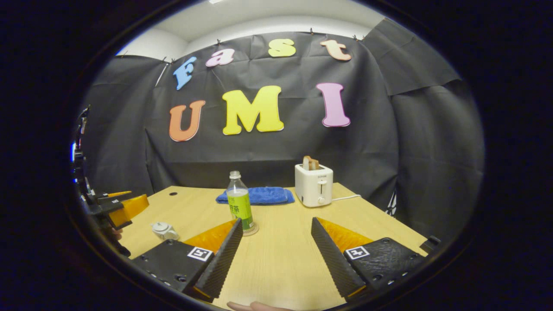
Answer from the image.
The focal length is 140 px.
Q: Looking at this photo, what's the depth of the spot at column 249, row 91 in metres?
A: 0.750 m
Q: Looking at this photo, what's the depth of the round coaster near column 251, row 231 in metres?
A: 0.357 m
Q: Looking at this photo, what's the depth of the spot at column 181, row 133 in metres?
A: 0.788 m
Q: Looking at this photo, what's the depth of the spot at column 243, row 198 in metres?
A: 0.340 m
